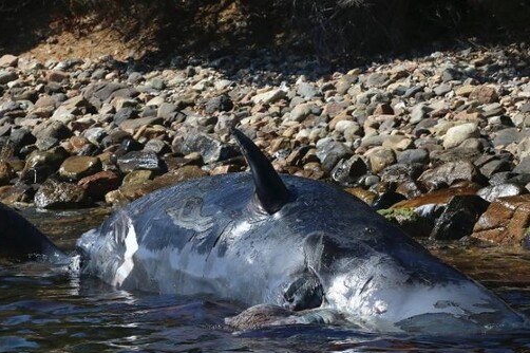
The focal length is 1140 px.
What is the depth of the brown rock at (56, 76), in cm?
1795.3
